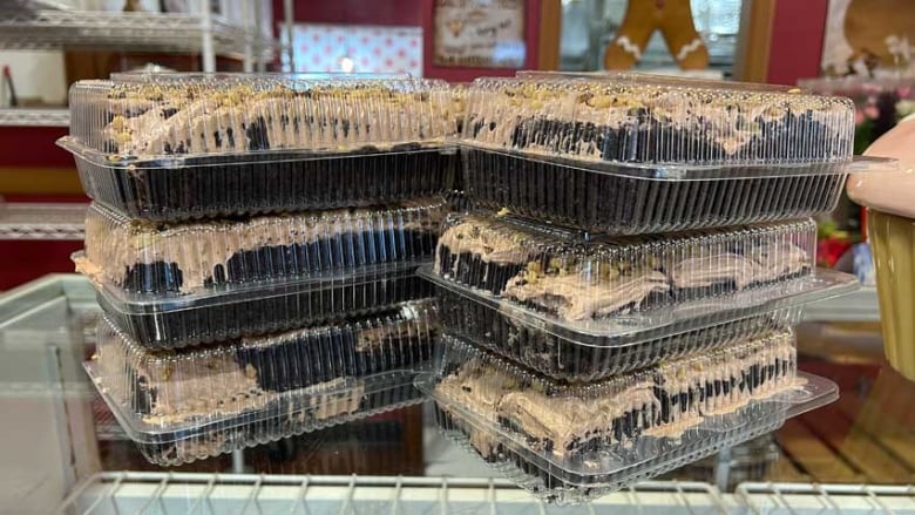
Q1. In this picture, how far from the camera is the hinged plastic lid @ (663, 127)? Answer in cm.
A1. Looks like 45.7 cm.

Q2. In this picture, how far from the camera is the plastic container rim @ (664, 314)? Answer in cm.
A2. Looks like 48.9 cm.

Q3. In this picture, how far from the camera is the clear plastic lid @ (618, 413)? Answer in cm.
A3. Looks like 50.0 cm.

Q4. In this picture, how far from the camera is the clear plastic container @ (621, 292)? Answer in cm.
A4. Looks like 48.2 cm.

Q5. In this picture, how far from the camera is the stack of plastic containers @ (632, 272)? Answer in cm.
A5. Looks like 48.5 cm.

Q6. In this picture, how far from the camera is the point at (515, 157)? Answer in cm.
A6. Looks like 50.6 cm.

